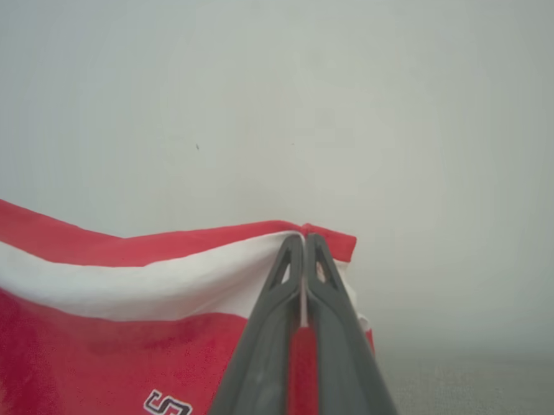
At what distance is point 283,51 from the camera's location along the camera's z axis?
0.43 meters

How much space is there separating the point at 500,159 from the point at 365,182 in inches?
6.96

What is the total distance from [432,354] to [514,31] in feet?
1.56

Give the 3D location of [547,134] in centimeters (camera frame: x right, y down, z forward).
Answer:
(33.6, -9.2, 33.6)

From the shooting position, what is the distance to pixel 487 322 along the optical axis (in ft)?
1.39

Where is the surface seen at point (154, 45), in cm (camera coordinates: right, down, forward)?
(-18.7, -25.0, 49.1)

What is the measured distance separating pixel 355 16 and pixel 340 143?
162mm

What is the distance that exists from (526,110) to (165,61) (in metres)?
0.51

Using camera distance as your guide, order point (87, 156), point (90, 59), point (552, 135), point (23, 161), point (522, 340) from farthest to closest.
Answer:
1. point (23, 161)
2. point (87, 156)
3. point (90, 59)
4. point (522, 340)
5. point (552, 135)

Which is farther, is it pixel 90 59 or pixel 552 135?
pixel 90 59

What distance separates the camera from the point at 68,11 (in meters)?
0.53

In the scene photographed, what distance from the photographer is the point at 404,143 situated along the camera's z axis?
0.40 metres

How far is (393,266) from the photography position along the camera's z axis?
451mm

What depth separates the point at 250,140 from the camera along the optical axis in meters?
0.48

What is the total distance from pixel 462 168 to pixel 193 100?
16.06 inches

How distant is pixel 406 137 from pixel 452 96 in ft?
0.25

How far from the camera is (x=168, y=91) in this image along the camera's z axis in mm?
502

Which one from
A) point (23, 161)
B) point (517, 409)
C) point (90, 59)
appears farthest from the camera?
point (23, 161)

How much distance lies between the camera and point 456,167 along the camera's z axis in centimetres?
38.4

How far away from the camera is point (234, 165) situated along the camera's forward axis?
49.6cm

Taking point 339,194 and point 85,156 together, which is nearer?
point 339,194

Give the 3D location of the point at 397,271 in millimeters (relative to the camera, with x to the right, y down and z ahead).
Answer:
(184, 98, 450)
